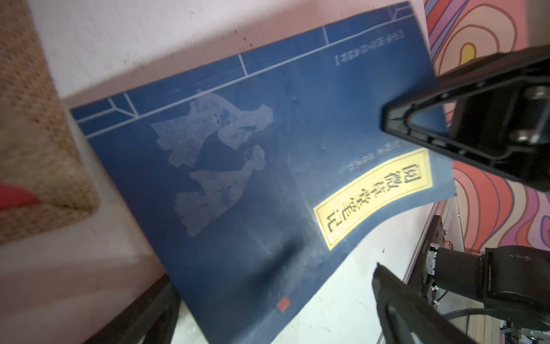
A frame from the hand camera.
lateral gap from the jaws to the navy softcover book = left: 1.1 centimeters
the navy softcover book vertical misalignment, end effector frame = up: 4.4 centimeters
the navy softcover book approach depth from fingertips = 2.7 centimeters
